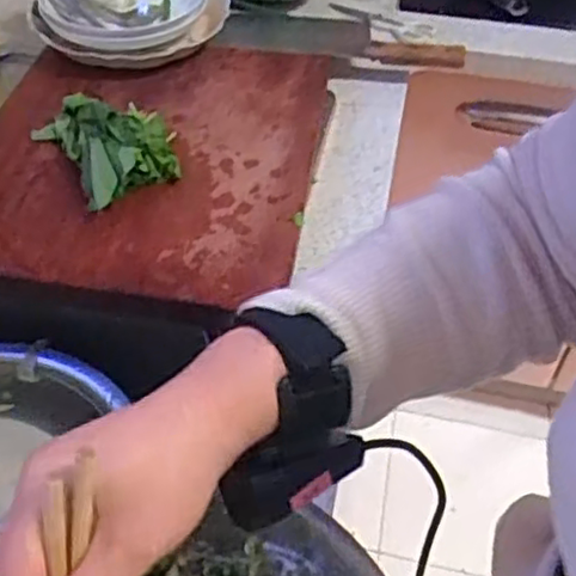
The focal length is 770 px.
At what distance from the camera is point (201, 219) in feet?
2.295

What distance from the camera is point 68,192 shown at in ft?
2.331

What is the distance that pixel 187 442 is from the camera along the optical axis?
0.312m

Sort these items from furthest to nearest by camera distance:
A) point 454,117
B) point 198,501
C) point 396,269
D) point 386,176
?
point 454,117 > point 386,176 > point 396,269 > point 198,501

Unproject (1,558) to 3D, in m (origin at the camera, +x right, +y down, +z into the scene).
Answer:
(-0.109, 0.102, 0.295)

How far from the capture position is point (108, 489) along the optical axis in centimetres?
29.5

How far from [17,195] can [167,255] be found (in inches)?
6.63

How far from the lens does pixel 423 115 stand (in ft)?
3.552

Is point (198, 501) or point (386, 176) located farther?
point (386, 176)

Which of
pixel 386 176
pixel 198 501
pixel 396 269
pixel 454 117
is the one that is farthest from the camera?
pixel 454 117

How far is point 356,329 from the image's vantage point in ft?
1.112

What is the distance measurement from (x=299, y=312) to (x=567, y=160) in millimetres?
135

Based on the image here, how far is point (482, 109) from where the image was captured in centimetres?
110.4

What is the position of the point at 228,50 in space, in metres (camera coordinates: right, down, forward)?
(-0.071, -0.282, 0.894)

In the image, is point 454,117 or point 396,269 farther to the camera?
point 454,117

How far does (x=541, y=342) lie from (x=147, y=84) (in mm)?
596

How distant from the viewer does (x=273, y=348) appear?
1.084ft

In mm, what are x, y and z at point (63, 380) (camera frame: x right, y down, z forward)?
(-214, 87, 729)

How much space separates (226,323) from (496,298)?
332mm

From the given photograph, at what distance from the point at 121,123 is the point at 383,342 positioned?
0.460 metres

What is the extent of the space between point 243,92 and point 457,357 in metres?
0.560

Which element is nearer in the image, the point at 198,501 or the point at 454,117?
the point at 198,501

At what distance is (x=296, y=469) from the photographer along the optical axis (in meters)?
0.367
